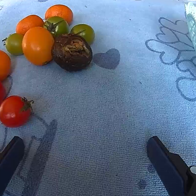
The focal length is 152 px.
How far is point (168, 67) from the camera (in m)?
0.15
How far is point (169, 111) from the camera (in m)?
0.12
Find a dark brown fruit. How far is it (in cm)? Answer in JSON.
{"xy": [72, 52], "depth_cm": 13.6}
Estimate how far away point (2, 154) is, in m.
0.08
